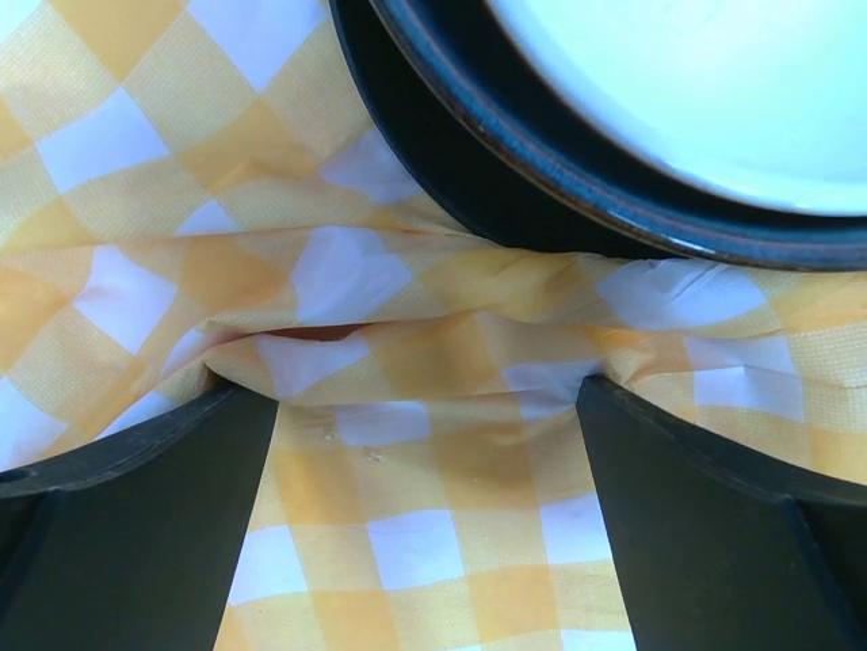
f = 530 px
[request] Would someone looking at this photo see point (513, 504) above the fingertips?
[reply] no
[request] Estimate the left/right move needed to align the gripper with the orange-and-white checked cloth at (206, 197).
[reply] left 2.2 inches
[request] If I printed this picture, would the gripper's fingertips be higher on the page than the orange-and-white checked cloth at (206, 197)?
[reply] no
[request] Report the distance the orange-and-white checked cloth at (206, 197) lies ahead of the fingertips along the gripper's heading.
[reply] 1.1 inches
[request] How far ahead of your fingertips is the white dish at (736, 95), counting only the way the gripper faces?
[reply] 1.3 inches
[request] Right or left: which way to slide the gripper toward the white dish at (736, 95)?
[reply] right
